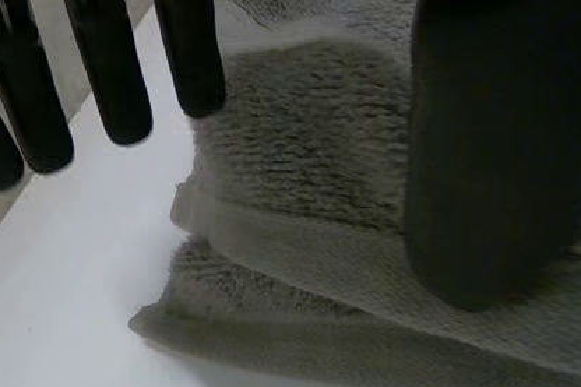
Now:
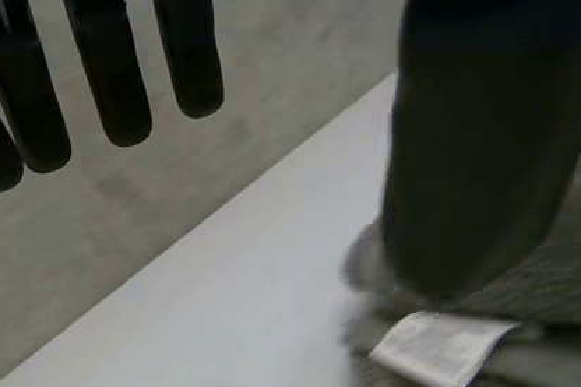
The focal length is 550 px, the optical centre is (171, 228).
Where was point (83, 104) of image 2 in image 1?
out of view
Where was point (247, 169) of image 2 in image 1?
out of view
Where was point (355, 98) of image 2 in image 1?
out of view
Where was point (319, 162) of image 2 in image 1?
out of view
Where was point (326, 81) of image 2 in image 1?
out of view
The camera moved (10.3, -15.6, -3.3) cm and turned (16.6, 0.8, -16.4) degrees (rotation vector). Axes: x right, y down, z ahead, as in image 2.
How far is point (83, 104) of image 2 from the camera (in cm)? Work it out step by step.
In image 1: out of view, so can't triangulate
Depth by eye ≈ 66.1 cm
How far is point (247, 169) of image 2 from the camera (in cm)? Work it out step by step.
In image 1: out of view, so can't triangulate
Depth by eye ≈ 75.5 cm
